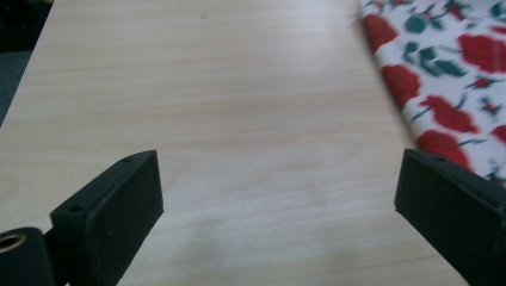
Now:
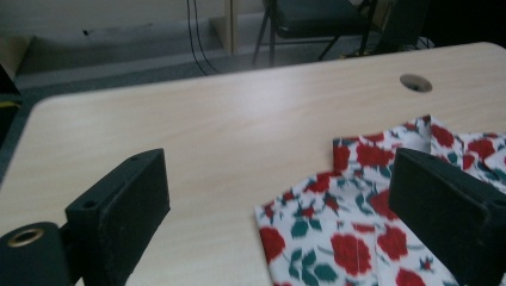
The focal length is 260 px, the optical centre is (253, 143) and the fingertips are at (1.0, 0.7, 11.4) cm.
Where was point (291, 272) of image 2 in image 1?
[405, 58]
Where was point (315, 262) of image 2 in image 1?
[437, 58]
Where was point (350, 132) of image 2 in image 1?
out of view
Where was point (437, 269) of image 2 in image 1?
out of view
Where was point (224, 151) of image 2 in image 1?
out of view
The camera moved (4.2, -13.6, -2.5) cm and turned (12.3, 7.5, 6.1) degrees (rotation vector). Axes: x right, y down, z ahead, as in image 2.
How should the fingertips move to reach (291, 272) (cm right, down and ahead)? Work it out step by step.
Match in image 1: (405, 58)
Lens distortion: small
With the camera's turn undone = (405, 58) rotated by (-12.3, -7.5, -6.1) degrees = (351, 108)
Shift in y = 108 - 272 = -164 px
Pixels from centre = 108 - 143 = -35 px
Depth = (focal length * move down - pixels from centre * move ahead) / shift = (260 * (-13.6) - (-35) * (-2.5)) / (-164) = (-3536 - 87.5) / (-164) = -3623.5 / (-164) = 22.1 cm
Right of the camera ~ 3.3 cm
Down from the camera ~ 11.1 cm
Offset = (right, down, depth) - fingertips = (3.3, 11.1, 22.1) - (1.0, 0.7, 11.4) = (2.3, 10.4, 10.7) cm
Between the fingers? no
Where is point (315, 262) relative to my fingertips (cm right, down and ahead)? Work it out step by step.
Match in image 1: (437, 58)
Lens distortion: small
With the camera's turn undone = (437, 58) rotated by (-12.3, -7.5, -6.1) degrees = (377, 106)
Shift in y = 106 - 262 = -156 px
Pixels from centre = 106 - 143 = -37 px
Depth = (focal length * move down - pixels from centre * move ahead) / shift = (260 * (-13.6) - (-37) * (-2.5)) / (-156) = (-3536 - 92.5) / (-156) = -3628.5 / (-156) = 23.3 cm
Right of the camera = (x - centre x) * depth / focal length = (315 - 253) * 23.3 / 260 = 5.6 cm
Down from the camera = (y - centre y) * depth / focal length = (262 - 143) * 23.3 / 260 = 10.7 cm
Offset = (right, down, depth) - fingertips = (5.6, 10.7, 23.3) - (1.0, 0.7, 11.4) = (4.6, 10.0, 11.9) cm
Between the fingers? no
